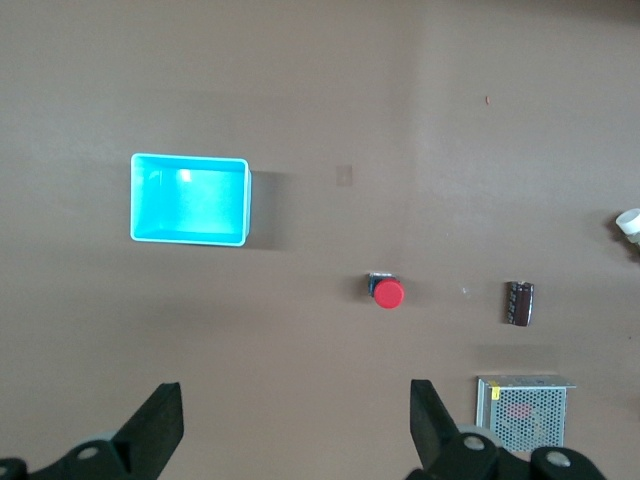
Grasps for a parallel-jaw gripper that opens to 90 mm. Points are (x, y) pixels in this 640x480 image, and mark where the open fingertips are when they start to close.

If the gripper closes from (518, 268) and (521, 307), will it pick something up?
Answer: No

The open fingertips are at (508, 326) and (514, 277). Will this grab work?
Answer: Yes

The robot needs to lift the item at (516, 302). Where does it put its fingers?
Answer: [[498, 298], [537, 302]]

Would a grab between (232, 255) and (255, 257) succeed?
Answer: No

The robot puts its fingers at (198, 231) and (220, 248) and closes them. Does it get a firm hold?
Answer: No

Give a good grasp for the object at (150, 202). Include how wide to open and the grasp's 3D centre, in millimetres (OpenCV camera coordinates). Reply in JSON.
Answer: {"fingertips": [[197, 151], [197, 172]], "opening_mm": 28, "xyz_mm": [-164, -107, 504]}

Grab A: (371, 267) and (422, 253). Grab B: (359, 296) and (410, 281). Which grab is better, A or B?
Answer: B

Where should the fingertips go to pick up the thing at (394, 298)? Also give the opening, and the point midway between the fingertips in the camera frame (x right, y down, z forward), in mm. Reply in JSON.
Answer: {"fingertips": [[368, 304], [402, 275]], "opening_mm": 59, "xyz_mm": [83, 61, 518]}

